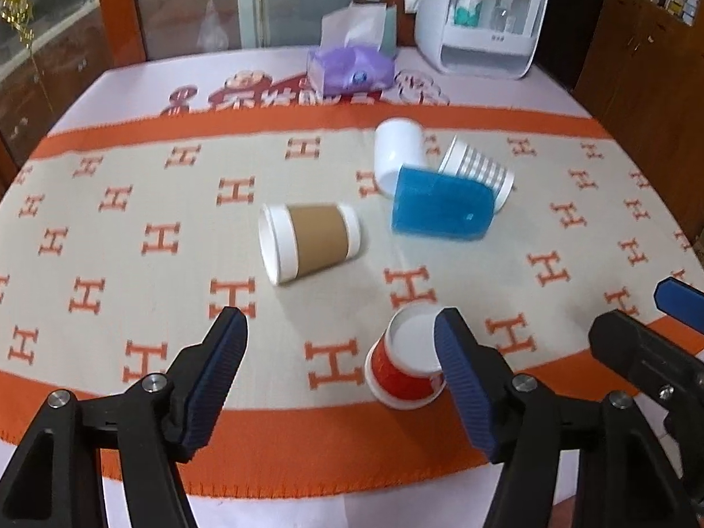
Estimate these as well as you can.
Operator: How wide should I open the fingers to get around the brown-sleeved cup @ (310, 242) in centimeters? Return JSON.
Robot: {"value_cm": 6.7}
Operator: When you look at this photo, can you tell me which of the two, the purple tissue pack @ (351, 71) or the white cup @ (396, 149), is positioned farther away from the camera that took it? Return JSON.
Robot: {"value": "purple tissue pack"}
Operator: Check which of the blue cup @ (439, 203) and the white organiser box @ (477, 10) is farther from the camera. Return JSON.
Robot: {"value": "white organiser box"}
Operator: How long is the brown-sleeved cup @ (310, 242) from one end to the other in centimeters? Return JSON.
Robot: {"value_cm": 10.5}
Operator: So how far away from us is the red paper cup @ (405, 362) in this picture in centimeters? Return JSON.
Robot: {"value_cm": 22.3}
